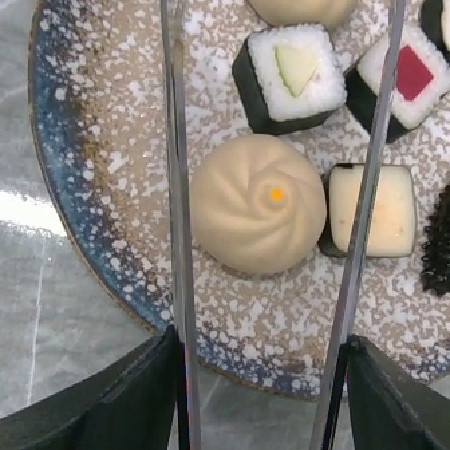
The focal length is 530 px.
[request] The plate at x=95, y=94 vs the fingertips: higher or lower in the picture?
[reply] In the picture, the plate at x=95, y=94 appears higher than the fingertips.
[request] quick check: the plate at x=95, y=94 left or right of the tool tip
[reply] Left, as far as I can tell.
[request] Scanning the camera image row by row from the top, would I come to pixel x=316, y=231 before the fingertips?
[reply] Yes.
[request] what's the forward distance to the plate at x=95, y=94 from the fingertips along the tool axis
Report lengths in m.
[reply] Something like 0.117 m.
